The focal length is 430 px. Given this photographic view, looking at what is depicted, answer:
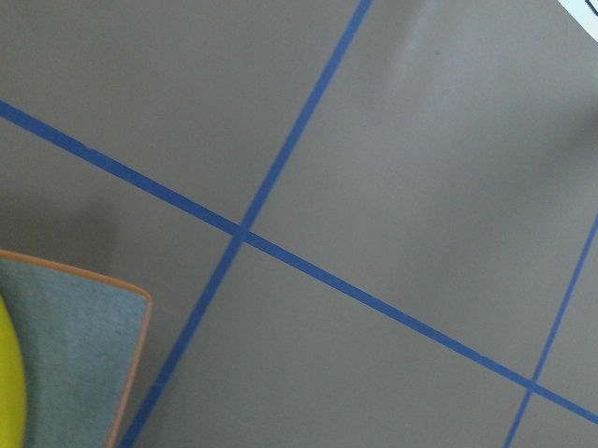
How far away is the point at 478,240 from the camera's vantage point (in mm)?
467

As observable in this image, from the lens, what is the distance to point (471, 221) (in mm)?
462

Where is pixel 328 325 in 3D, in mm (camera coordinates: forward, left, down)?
(404, -28, 95)

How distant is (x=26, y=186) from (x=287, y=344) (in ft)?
0.792

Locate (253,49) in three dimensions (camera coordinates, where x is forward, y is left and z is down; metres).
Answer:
(0.362, 0.038, -0.146)

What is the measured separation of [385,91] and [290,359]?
265 mm

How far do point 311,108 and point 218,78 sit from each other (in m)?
0.084

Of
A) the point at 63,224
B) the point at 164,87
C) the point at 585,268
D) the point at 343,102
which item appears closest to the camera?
the point at 63,224

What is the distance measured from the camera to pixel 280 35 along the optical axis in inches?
14.60

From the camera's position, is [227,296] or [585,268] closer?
[227,296]

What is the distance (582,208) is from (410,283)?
0.860ft

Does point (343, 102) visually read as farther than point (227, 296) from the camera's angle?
Yes

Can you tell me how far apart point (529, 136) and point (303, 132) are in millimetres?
274

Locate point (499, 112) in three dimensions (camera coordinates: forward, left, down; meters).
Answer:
(0.468, -0.216, -0.120)

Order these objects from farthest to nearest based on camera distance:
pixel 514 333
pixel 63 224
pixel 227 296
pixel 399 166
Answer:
pixel 514 333 > pixel 399 166 > pixel 227 296 > pixel 63 224

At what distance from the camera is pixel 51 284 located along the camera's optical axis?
0.870ft

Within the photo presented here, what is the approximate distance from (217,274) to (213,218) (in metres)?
0.047

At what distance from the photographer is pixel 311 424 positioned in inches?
15.84

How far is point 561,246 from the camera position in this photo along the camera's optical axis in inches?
20.32

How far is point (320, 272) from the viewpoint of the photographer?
39.7 cm

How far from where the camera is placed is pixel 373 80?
407 millimetres

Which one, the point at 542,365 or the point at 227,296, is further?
the point at 542,365

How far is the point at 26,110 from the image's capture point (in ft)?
0.996
